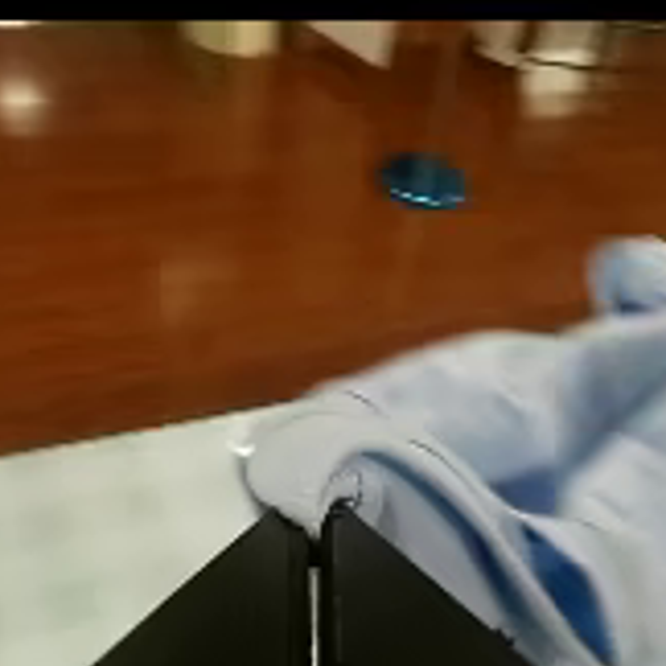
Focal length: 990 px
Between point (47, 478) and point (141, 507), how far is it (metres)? 0.086 m
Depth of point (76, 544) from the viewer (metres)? 0.791 m
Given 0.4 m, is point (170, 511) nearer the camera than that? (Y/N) N
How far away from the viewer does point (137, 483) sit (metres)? 0.845 m
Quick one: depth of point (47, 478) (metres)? 0.835 m
